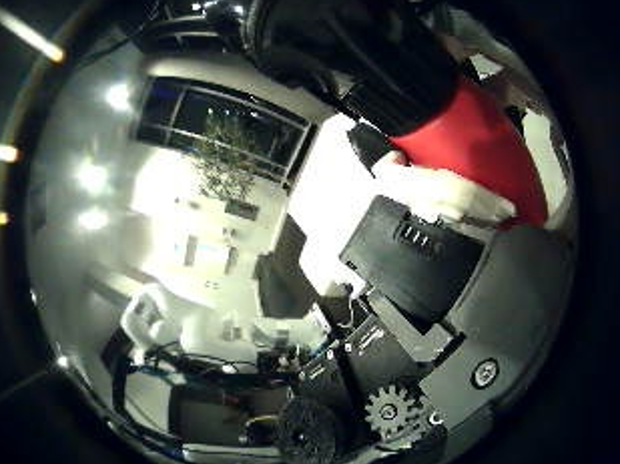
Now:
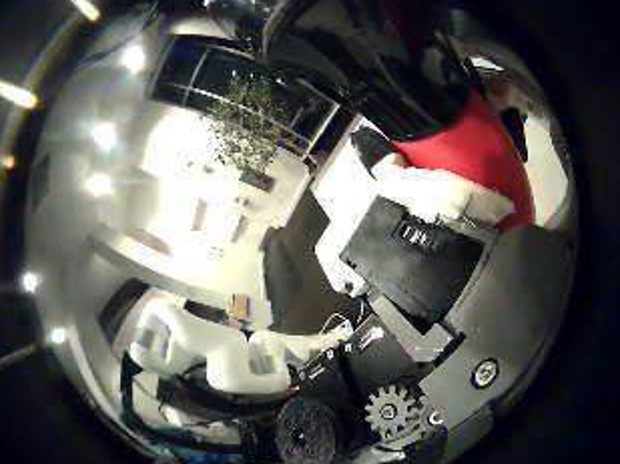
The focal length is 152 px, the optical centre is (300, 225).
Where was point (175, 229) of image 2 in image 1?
[168, 267]
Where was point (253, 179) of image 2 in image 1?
[237, 209]
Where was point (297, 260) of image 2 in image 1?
[288, 280]
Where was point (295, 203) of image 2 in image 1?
[281, 228]
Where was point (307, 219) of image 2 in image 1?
[293, 240]
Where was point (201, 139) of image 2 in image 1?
[185, 177]
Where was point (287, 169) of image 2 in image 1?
[268, 197]
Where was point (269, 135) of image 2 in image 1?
[247, 166]
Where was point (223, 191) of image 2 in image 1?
[210, 224]
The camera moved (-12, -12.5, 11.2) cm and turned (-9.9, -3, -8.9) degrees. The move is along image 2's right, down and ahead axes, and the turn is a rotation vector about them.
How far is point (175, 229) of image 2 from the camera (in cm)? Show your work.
Match in image 1: (168, 267)
Lens distortion: too large to triangulate
Depth ≈ 329.0 cm
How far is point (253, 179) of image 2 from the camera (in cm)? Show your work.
Match in image 1: (237, 209)
Lens distortion: small
Without the rotation = (237, 209) rotated by (9.9, 3, 8.9) degrees = (249, 173)
Parallax in y = 173 − 179 = -6 px, too small to triangulate
Depth ≈ 302.5 cm
